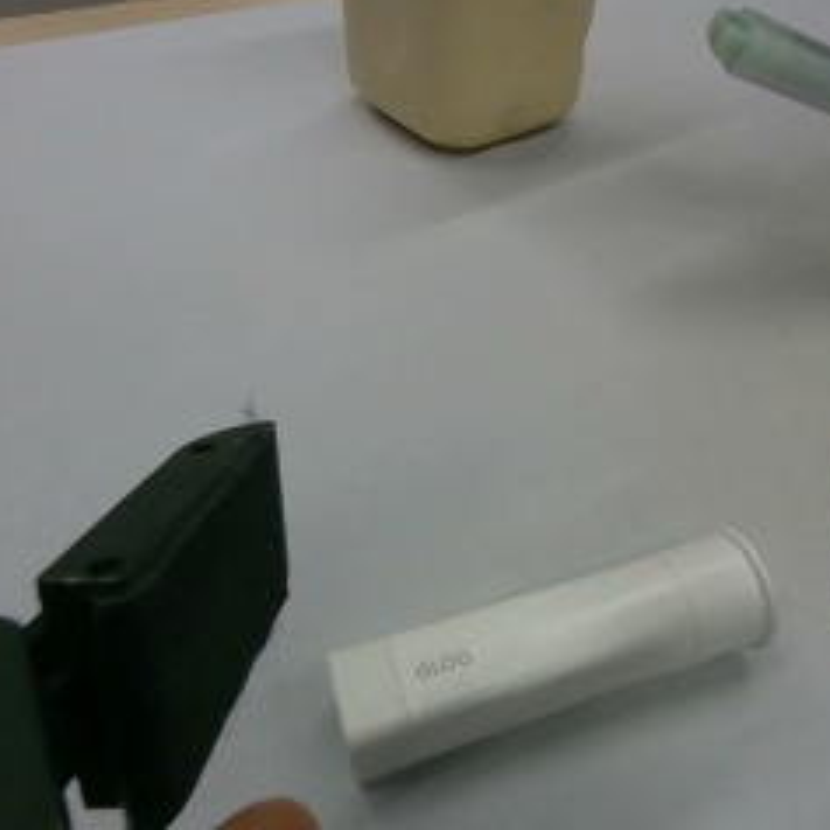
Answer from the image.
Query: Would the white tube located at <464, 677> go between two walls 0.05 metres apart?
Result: Yep.
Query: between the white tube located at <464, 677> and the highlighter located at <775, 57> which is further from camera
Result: highlighter
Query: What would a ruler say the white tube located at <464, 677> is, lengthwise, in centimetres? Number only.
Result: 8.5
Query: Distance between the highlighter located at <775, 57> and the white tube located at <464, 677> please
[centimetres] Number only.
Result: 19.8
